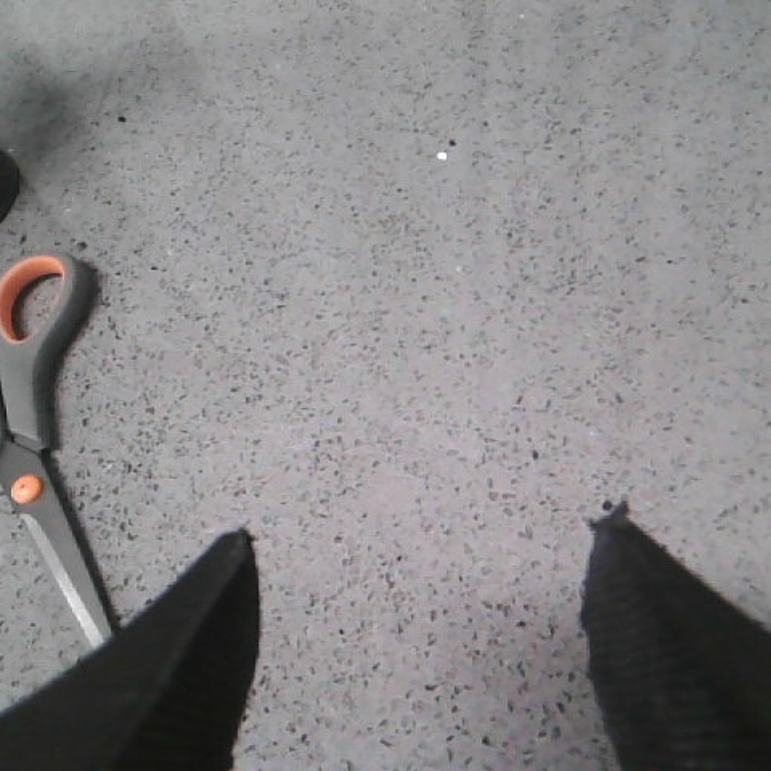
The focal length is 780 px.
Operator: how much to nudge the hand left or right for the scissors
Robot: Left by 6.1 inches.
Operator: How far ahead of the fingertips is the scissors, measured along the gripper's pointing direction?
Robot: 6.7 inches.
